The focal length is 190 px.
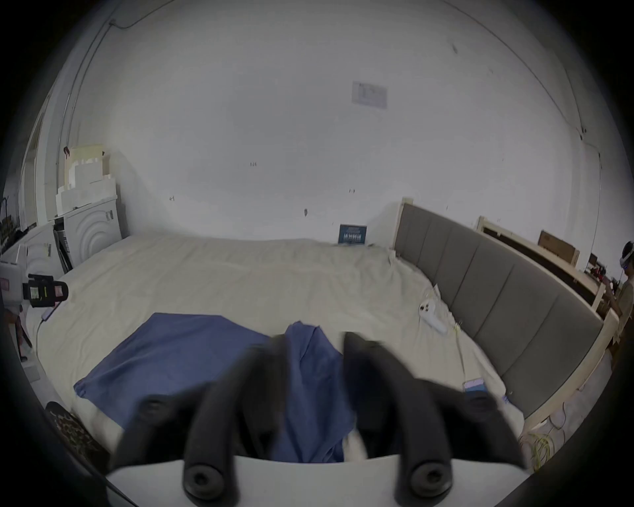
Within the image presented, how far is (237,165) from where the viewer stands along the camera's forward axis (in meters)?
0.99

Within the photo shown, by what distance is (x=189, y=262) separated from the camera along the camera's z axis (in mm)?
755

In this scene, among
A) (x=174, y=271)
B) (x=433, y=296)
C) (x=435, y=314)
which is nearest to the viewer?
(x=435, y=314)

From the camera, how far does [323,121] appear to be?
917mm

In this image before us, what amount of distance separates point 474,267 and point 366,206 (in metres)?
0.77

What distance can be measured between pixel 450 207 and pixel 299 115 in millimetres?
1207

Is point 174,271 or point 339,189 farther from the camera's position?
point 339,189

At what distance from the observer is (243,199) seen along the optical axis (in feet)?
3.54

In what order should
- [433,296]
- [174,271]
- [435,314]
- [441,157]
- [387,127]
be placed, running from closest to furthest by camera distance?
1. [435,314]
2. [433,296]
3. [174,271]
4. [387,127]
5. [441,157]

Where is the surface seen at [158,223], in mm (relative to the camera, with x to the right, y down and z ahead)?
(-1226, -234, 1096)

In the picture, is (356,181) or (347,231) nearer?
(356,181)

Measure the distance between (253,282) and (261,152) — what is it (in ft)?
2.54

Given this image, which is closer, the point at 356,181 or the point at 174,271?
the point at 174,271

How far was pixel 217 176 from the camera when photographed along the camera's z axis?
101.0 cm

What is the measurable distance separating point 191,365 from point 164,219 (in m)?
1.26

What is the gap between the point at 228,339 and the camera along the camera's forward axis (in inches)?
16.39

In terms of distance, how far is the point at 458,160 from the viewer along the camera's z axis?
99.0cm

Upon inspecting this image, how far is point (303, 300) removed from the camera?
598 millimetres

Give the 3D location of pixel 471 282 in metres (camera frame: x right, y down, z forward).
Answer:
(0.490, 0.092, 0.464)

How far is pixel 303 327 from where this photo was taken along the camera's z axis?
1.512ft

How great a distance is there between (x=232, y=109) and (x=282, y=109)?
12.27 inches

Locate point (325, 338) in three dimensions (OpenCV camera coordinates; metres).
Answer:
(0.020, 0.211, 0.441)

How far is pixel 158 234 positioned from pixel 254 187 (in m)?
0.85
